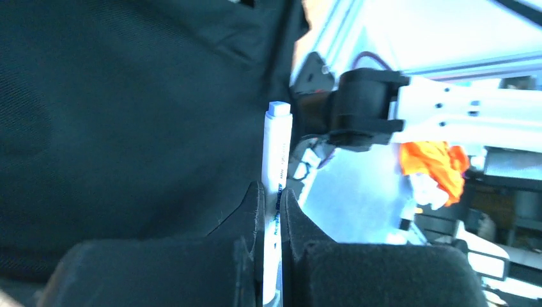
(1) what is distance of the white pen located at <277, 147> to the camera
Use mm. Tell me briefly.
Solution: The camera sees the white pen located at <277, 147> at a depth of 118 mm.
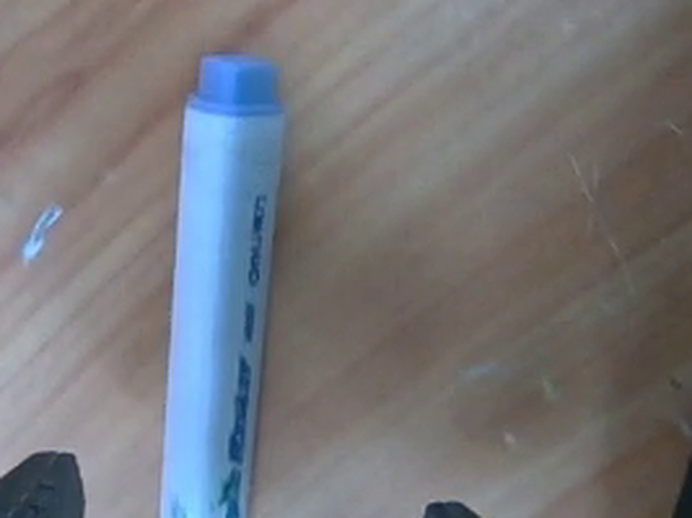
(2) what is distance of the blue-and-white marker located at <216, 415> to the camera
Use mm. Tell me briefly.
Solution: The camera sees the blue-and-white marker located at <216, 415> at a depth of 155 mm.
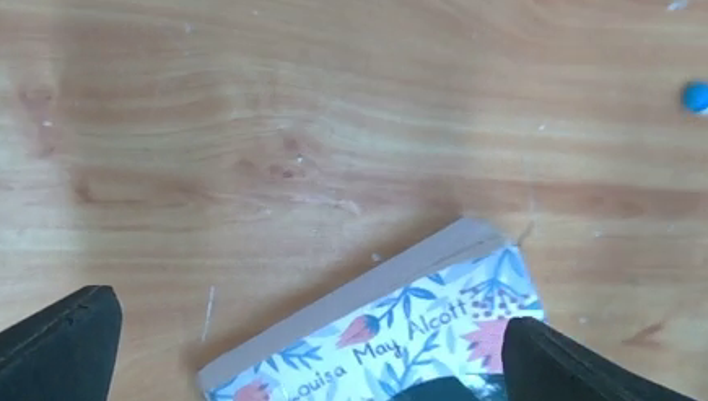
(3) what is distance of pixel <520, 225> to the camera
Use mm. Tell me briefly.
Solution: The camera sees pixel <520, 225> at a depth of 307 mm.
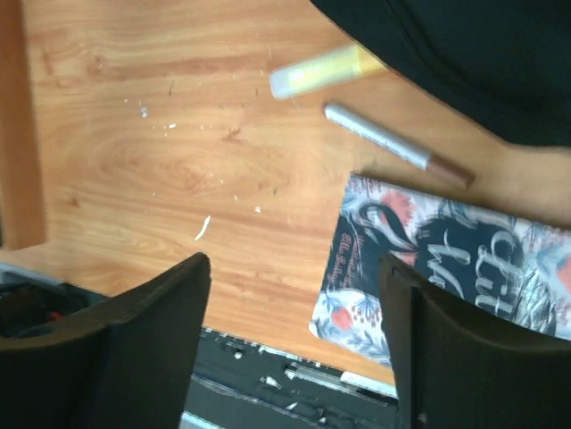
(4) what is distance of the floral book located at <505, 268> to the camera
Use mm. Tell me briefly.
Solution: The camera sees the floral book located at <505, 268> at a depth of 237 mm.
